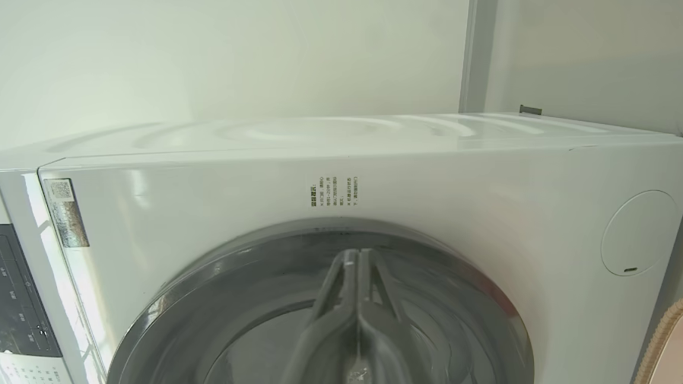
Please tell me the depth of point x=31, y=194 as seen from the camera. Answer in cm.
38.0

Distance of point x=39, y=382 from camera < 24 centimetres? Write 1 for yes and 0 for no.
0

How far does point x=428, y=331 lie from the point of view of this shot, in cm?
42.2

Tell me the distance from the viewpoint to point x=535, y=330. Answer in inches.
17.7

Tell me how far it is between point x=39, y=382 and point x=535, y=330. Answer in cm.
63.2

